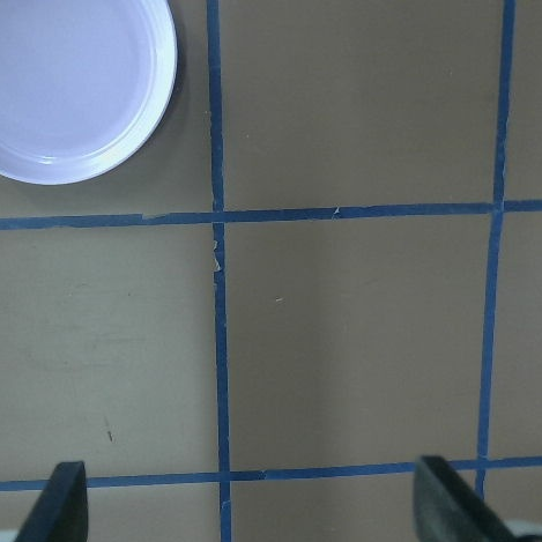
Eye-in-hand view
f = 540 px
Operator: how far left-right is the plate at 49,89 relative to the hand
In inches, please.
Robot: 5.6 inches to the left
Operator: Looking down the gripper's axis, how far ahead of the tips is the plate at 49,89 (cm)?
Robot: 29.6 centimeters
